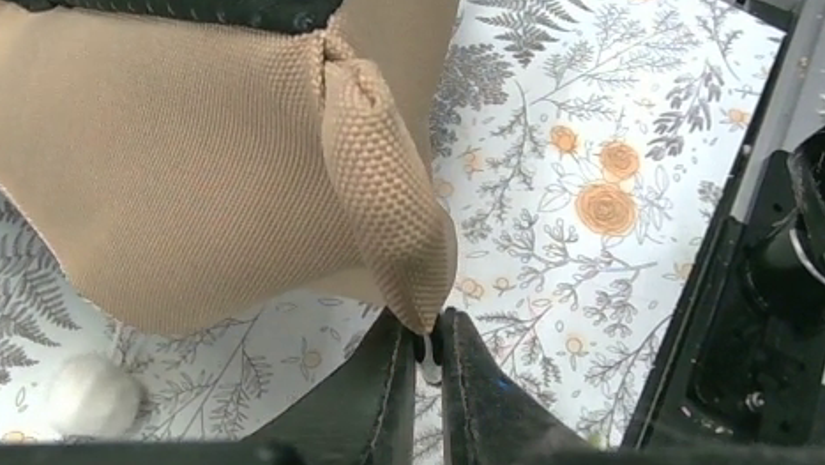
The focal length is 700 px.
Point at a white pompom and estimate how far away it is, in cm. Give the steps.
Location: (94, 398)
Opposite edges: (52, 390), (138, 402)
Size in pixels = √((138 − 52)² + (402 − 390)²) = 87 px
Physical size ≈ 4.1 cm
Depth = focal length × physical size ÷ size in pixels = 700 × 4.1 ÷ 87 = 33.0 cm
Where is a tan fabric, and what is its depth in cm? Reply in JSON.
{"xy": [200, 172], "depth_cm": 13.5}
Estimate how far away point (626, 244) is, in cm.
43.4
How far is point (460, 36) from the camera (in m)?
0.49
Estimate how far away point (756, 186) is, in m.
0.46
